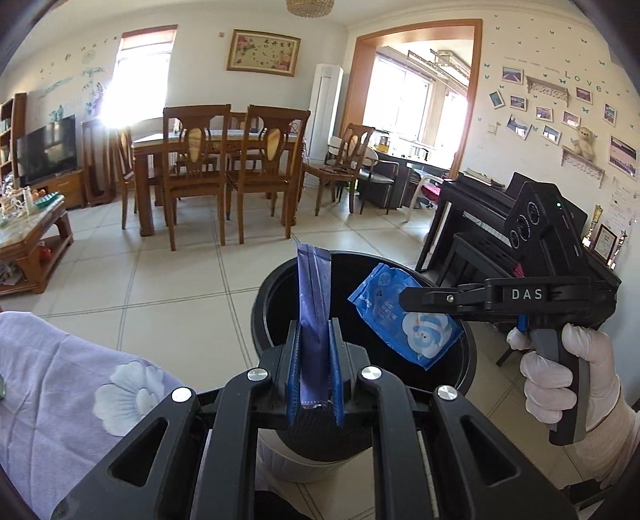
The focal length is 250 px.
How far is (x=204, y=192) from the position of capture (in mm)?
1514

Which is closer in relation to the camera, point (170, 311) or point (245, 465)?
point (245, 465)

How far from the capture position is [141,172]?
55.10 inches

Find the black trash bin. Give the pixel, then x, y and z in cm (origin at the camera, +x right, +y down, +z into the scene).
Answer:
(272,288), at (-4.8, 2.4, 28.4)

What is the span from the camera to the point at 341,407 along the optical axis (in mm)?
65

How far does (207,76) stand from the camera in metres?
2.265

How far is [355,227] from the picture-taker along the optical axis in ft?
7.917

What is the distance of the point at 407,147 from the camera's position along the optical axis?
350.7cm

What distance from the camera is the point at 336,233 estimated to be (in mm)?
2215

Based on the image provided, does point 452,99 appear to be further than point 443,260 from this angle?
Yes

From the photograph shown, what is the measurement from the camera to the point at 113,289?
1.127 metres

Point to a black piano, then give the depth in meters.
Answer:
(472,208), 1.211 meters

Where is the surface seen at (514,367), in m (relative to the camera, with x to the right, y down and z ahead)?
(1.230, 0.612, 1.041)

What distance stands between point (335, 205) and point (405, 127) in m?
2.493

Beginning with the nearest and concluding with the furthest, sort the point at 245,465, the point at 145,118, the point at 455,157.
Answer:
the point at 245,465 → the point at 455,157 → the point at 145,118

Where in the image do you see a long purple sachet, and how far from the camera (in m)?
[313, 304], 0.118 m

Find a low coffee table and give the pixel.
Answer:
[24,240]

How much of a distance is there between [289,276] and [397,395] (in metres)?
0.256

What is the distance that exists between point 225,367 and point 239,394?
3.316ft

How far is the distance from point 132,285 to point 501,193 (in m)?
2.267

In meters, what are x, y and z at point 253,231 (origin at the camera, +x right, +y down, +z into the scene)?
(-0.496, -0.305, 1.986)
